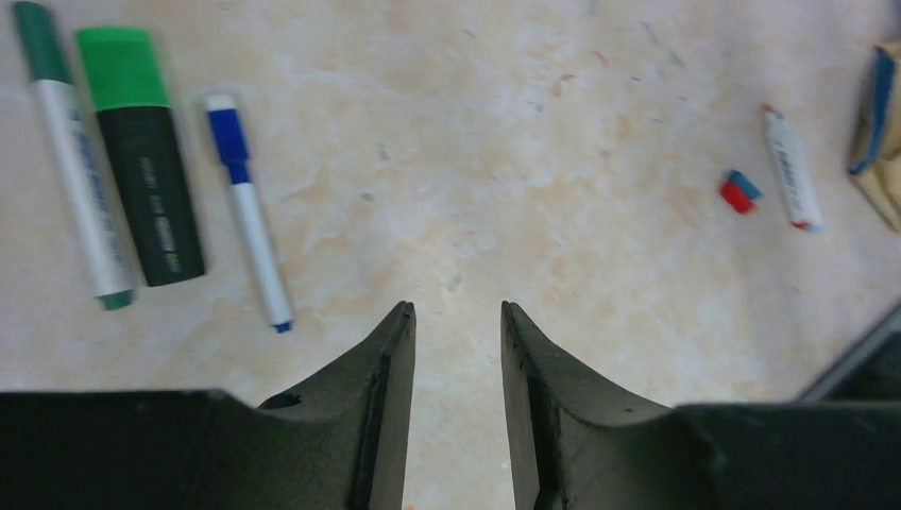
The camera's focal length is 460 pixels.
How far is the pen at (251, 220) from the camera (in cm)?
21.1
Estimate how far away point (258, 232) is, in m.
0.21
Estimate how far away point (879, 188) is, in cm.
44.4
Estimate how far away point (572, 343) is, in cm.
29.7
